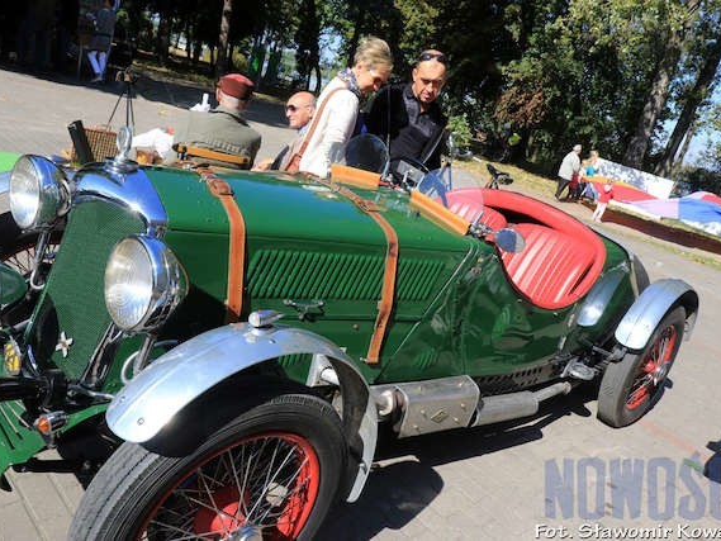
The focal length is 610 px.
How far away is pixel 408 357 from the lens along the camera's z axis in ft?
9.27

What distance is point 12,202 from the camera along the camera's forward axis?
2.47 meters

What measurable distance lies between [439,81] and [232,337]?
2641 millimetres

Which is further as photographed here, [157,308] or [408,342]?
[408,342]

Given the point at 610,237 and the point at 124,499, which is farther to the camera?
the point at 610,237

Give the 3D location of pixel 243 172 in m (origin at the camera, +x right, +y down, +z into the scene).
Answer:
(-0.53, -0.44, 2.75)

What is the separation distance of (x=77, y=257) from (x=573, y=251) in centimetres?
283

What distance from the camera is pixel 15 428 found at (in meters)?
2.09

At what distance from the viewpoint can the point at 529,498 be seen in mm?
3132

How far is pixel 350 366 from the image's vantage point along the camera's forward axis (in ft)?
7.00

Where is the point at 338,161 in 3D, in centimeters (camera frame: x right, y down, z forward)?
(-12, -60, 337)

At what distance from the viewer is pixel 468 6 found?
79.1ft

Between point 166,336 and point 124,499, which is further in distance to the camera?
point 166,336

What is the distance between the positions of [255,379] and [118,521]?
1.80ft

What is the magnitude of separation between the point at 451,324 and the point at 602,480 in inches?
56.4

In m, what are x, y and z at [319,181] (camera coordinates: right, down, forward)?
(-0.20, -0.44, 3.03)

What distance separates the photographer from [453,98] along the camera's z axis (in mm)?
25129

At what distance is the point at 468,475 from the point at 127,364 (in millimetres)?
1912

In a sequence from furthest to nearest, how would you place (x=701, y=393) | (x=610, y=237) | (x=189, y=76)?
(x=189, y=76) → (x=701, y=393) → (x=610, y=237)

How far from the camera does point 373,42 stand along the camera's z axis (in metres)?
3.72

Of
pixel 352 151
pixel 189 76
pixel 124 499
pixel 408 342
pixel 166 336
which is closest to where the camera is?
pixel 124 499

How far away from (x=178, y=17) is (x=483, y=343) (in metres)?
29.4

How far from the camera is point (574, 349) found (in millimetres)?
3861
